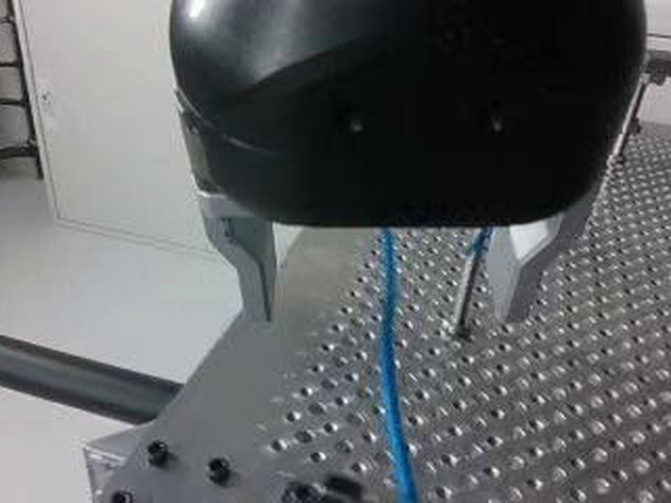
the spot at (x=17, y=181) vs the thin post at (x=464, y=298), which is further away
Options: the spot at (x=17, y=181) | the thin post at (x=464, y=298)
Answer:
the spot at (x=17, y=181)
